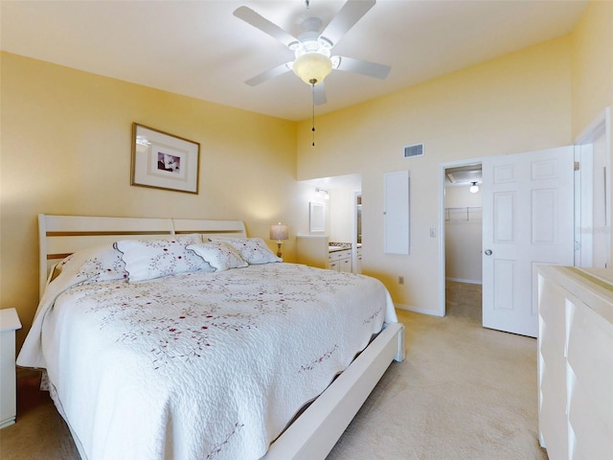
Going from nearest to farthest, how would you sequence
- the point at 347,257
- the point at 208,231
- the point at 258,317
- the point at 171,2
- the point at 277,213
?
the point at 258,317 < the point at 171,2 < the point at 208,231 < the point at 277,213 < the point at 347,257

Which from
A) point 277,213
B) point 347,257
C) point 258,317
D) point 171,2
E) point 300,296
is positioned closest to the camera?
point 258,317

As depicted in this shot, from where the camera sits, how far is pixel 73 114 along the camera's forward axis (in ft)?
7.57

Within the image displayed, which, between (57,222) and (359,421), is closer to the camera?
(359,421)

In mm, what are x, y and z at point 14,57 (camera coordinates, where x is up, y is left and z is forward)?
(1380, 2329, 2039)

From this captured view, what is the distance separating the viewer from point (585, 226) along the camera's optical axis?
243 cm

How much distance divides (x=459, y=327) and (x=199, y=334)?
3070mm

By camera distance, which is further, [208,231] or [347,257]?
[347,257]

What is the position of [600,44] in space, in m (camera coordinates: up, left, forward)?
(1.38, -2.19, 1.91)

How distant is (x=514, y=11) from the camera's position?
2.16m

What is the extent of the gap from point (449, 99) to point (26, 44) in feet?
13.8

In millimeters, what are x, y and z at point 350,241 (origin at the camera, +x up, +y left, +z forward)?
(-239, -947, 5551)

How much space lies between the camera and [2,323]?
5.06 ft

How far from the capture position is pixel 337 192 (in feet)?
18.6

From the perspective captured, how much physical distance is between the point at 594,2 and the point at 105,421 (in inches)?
154

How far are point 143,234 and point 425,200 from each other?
3.42 metres

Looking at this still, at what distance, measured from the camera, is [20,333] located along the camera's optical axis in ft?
6.79

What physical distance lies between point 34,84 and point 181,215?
5.22ft

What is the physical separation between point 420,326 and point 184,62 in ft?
12.5

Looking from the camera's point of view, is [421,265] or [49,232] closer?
[49,232]

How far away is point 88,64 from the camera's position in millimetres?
2320

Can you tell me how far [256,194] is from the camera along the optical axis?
155 inches

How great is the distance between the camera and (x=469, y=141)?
3119mm
